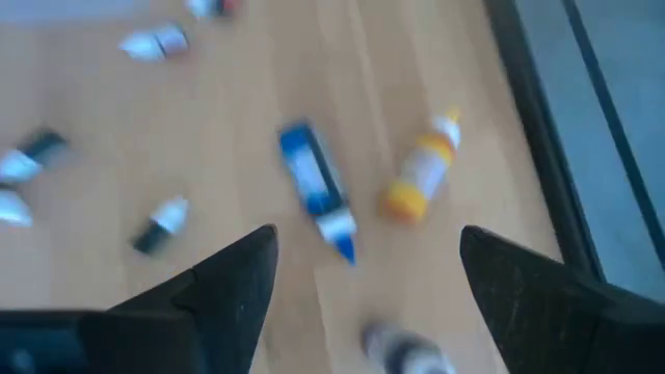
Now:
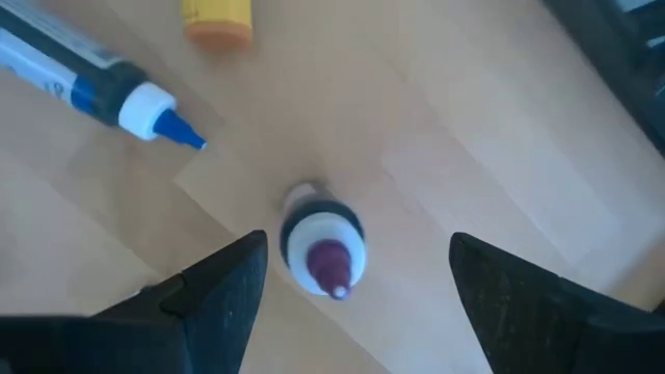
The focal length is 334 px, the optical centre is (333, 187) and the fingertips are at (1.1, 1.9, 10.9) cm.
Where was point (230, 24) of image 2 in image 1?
[406, 206]
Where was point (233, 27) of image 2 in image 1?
[407, 209]
